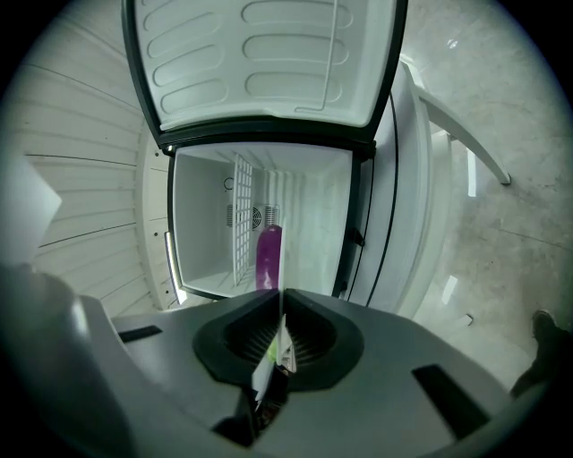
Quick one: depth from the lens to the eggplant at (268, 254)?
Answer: 153 millimetres.
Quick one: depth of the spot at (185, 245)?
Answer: 334 millimetres.
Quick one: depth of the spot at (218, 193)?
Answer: 461 millimetres.
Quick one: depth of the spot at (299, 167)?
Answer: 396 millimetres.
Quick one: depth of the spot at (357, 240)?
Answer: 269 millimetres.
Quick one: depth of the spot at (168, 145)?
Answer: 224 millimetres.
